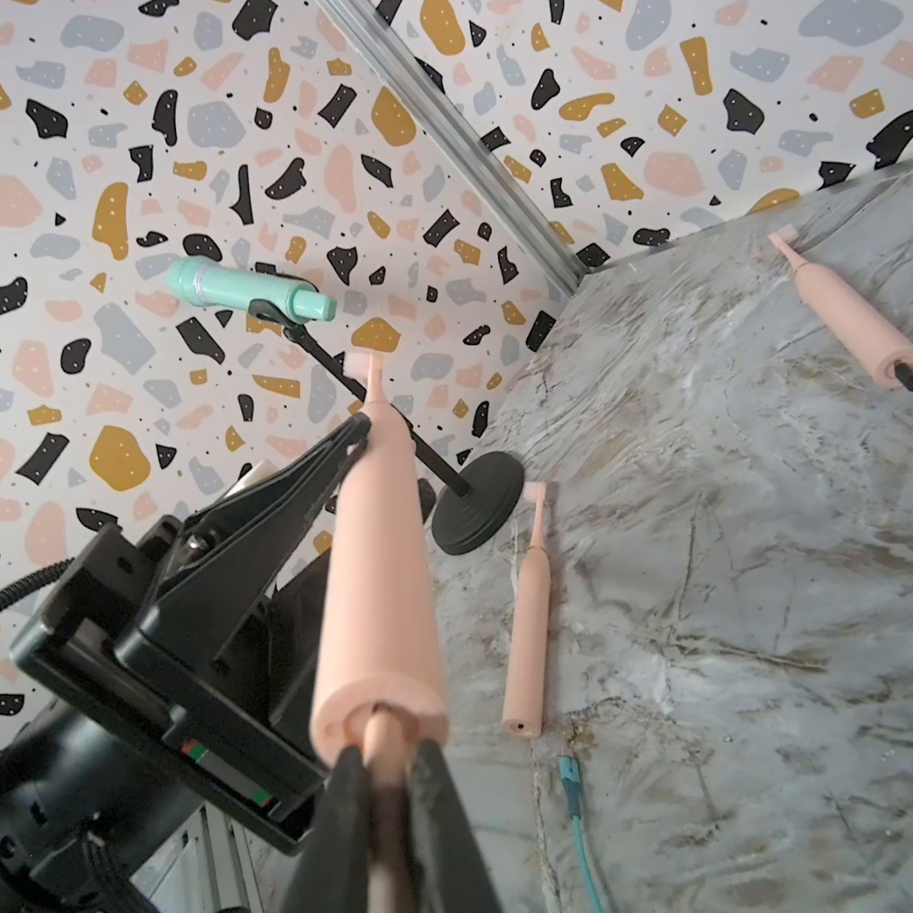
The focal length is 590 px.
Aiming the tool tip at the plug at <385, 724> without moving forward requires 0.002 m left and 0.007 m up.
